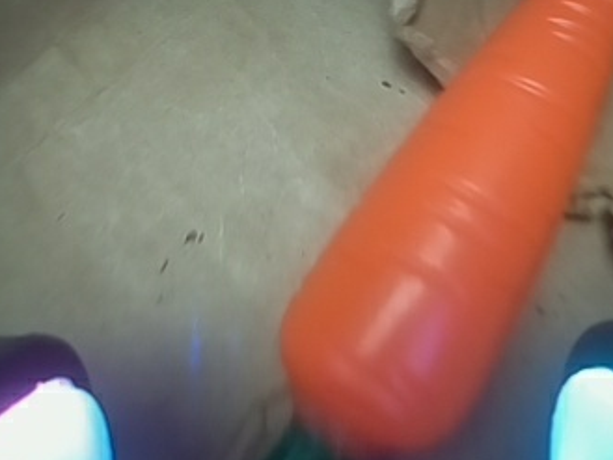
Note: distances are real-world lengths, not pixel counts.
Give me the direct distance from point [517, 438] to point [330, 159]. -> approximately 54 mm
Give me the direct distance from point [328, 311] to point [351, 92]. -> approximately 43 mm
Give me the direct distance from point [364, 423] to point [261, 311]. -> approximately 28 mm
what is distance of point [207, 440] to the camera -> approximately 99 mm
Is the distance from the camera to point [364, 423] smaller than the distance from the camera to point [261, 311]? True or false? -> true
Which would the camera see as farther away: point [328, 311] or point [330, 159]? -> point [330, 159]
